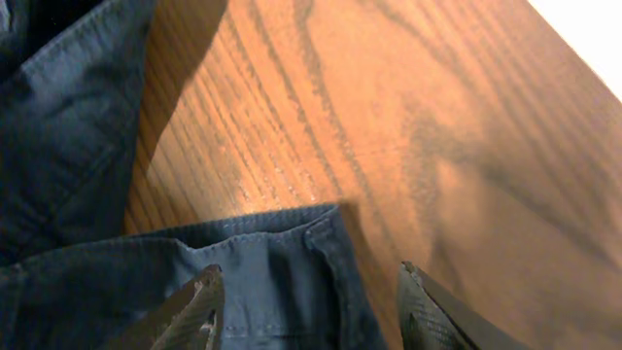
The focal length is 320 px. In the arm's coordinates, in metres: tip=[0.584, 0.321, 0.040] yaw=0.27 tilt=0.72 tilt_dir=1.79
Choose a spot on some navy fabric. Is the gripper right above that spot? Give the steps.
Navy fabric: pixel (87, 277)
Where the gripper would land: (303, 282)
Gap right in the image ≈ -0.091 m
Gap up in the image ≈ 0.001 m
Image right, in the arm's axes = (cos(yaw), sin(yaw)) = (cos(0.27), sin(0.27)) = (0.964, 0.267)
Image up, in the arm's axes = (-sin(yaw), cos(yaw)) = (-0.267, 0.964)
Move = gap right × image right + gap up × image up = -0.091 × (0.964, 0.267) + 0.001 × (-0.267, 0.964) = (-0.088, -0.023) m
New position = tip + move = (0.584, 0.321) + (-0.088, -0.023) = (0.496, 0.298) m
Distance to move = √((-0.088)² + (-0.023)²) = 0.091 m
Lined up (within 0.02 m)? 0.091 ≥ 0.02, so no
